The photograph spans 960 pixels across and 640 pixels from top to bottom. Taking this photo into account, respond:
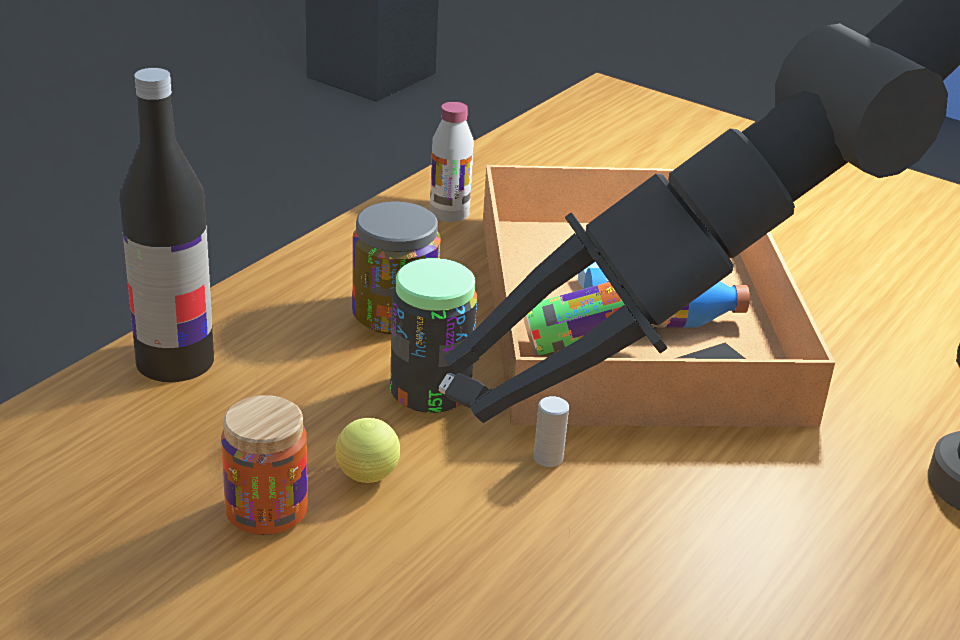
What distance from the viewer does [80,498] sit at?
1162mm

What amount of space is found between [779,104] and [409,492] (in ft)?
1.698

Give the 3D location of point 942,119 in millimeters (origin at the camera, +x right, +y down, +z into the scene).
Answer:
(280, -121, 821)

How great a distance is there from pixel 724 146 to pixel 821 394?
52.6 centimetres

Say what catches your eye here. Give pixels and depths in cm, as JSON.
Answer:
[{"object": "jar", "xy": [429, 330], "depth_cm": 123.5}]

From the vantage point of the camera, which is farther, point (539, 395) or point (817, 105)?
point (539, 395)

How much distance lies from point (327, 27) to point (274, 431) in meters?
2.589

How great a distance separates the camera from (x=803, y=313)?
1349 mm

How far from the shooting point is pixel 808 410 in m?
1.297

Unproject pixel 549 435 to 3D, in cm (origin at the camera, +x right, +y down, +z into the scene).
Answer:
(6.2, 10.3, 121.2)

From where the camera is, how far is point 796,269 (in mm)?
1564

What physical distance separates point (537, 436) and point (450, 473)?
3.35 inches

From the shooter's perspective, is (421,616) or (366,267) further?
(366,267)

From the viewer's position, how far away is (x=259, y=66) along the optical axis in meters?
3.695

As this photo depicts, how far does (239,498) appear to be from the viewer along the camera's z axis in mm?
1113

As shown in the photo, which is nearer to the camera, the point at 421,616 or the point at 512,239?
the point at 421,616

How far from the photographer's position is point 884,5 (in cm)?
440.9

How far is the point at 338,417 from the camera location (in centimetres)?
127.9
